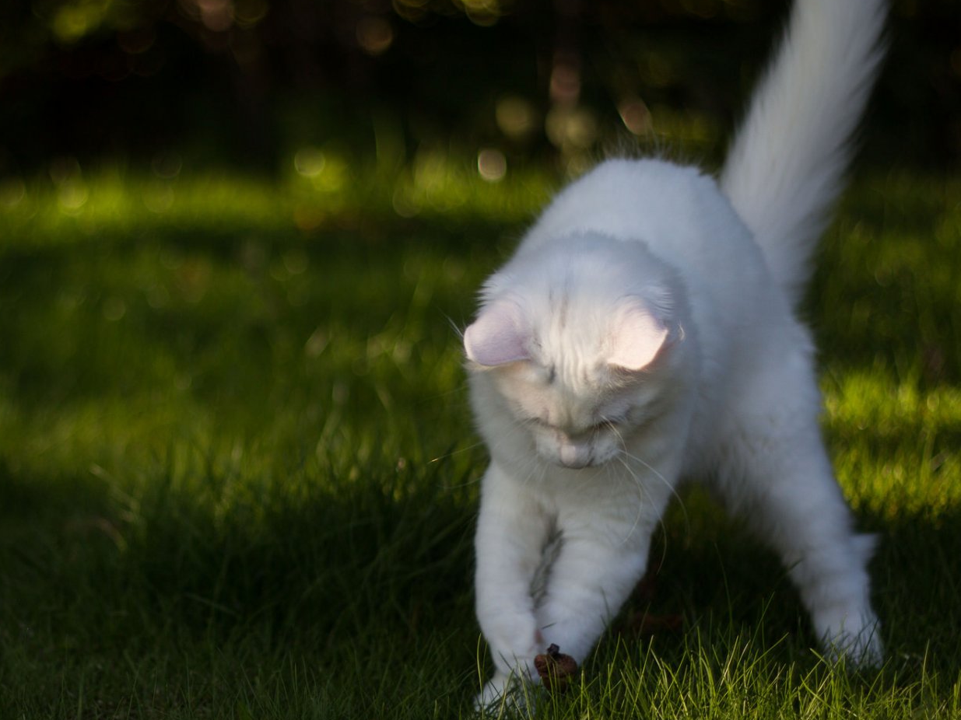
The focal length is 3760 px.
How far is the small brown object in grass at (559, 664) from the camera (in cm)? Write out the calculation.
Endpoints: (538, 654), (563, 687)
True span ≈ 2.5 cm
Span in pixels = √((563 - 538)² + (687 - 654)²) = 41 px
Distance from the camera = focal length · true span / span in pixels = 3760 · 2.5 / 41 = 229.3 cm
